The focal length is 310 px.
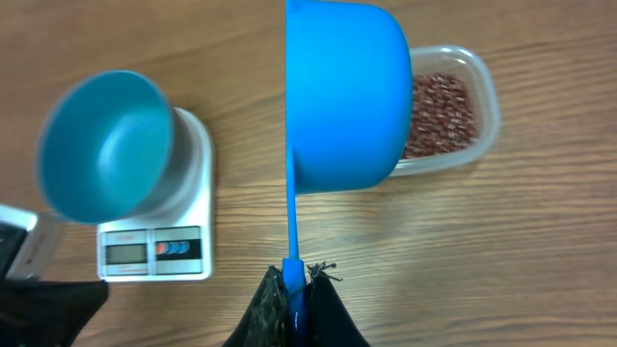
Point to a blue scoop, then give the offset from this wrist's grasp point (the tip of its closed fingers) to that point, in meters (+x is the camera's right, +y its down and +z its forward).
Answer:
(348, 96), offset (0.013, -0.058, 0.000)

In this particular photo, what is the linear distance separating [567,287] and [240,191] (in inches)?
13.90

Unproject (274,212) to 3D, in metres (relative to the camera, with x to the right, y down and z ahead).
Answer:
(-0.037, 0.048, 0.374)

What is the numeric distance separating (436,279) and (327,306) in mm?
295

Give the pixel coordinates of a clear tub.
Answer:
(482,87)

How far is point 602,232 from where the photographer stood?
297 mm

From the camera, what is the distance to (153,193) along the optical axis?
31.1cm

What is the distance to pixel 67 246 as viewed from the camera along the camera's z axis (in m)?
0.429

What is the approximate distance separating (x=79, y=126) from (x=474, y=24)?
1.582 feet

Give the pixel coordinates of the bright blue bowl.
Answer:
(101,145)

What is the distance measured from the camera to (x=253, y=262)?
0.367 metres

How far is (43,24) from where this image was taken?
1.765 feet

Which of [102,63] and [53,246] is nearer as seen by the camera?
[53,246]

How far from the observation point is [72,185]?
0.353 meters

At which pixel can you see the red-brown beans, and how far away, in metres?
[439, 106], 0.311 metres

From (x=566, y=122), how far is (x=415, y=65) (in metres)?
0.172

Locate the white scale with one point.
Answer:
[153, 248]

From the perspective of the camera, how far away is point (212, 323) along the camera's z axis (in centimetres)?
36.3

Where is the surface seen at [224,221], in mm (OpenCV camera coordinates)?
(-100, 60, 386)

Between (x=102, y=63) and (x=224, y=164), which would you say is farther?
(x=102, y=63)

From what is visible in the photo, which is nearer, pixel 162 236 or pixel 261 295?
pixel 261 295

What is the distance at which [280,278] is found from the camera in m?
0.082
